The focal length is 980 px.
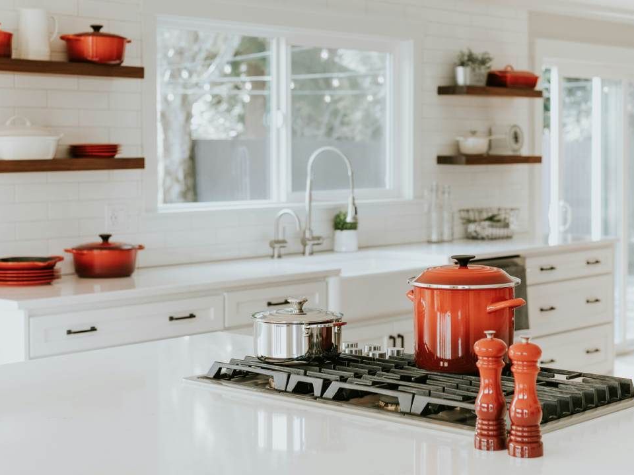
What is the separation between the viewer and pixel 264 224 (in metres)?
4.98

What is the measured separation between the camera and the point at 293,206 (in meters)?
5.13

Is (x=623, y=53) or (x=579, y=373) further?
(x=623, y=53)

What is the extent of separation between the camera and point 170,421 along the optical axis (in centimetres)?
171

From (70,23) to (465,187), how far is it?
2732 mm

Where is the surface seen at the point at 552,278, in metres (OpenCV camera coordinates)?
(1.32, 0.23, 5.45)

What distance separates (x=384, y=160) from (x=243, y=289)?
190 cm

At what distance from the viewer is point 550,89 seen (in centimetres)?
672

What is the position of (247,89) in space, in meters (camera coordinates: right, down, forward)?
(-0.35, -0.75, 4.98)

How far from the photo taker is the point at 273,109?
16.7 feet

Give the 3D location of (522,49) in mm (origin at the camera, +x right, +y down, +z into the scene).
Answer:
(1321, -1211, 6271)

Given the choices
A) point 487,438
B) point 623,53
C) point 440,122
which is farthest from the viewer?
point 623,53

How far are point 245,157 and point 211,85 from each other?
0.42m

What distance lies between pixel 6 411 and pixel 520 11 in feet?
16.8

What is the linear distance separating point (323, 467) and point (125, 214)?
316 cm

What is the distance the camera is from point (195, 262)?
4.71 m

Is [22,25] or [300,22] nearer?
[22,25]

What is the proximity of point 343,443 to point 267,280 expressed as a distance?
2578mm

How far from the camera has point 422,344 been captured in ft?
6.36

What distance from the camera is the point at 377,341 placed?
4544 mm

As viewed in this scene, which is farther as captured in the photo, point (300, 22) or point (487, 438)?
point (300, 22)

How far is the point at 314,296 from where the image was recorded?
14.1 feet

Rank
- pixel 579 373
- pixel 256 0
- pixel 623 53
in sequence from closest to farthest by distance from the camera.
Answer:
pixel 579 373
pixel 256 0
pixel 623 53
